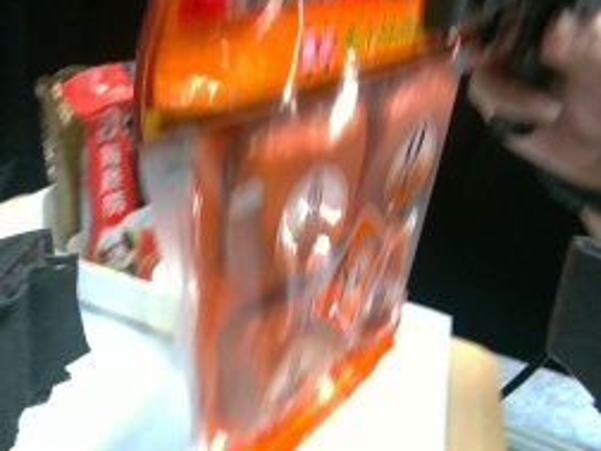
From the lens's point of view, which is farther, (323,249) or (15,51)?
(15,51)

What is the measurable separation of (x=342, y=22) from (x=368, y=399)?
1.079 ft

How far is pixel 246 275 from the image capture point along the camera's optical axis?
18.2 cm

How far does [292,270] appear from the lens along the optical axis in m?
0.200

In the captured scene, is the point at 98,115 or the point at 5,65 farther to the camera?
the point at 5,65

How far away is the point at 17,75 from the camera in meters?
1.330

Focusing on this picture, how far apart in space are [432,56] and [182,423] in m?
0.285

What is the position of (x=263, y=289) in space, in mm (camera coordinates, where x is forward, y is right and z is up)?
(193, -14, -24)

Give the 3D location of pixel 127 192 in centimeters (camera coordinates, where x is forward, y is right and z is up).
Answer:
(41.9, -14.3, 2.7)

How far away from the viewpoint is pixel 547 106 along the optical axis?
275 mm

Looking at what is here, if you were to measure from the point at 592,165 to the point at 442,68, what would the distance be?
0.484 ft

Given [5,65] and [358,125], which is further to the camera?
[5,65]

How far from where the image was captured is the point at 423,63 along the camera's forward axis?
0.216 meters

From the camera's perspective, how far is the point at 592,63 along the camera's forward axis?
259mm

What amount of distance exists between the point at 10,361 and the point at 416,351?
0.464m

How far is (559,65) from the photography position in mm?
258

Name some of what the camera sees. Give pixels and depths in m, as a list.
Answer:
- bag [301, 225]: 0.194 m

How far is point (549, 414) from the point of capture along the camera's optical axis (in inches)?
57.91
